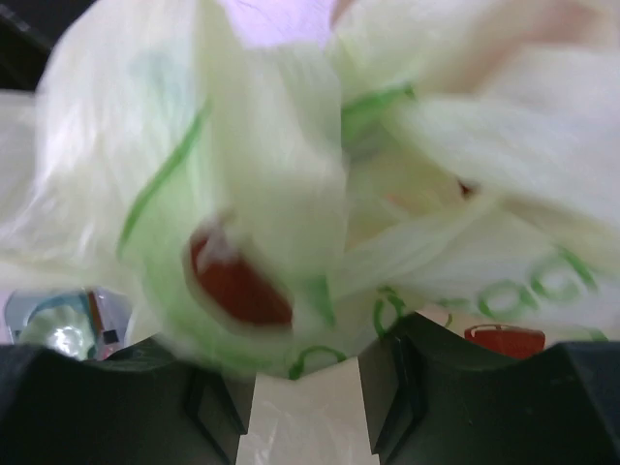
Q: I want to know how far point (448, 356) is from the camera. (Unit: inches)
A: about 2.7 inches
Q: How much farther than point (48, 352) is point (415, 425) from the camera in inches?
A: about 1.3 inches
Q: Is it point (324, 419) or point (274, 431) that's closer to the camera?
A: point (324, 419)
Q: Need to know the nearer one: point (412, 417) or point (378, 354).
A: point (412, 417)
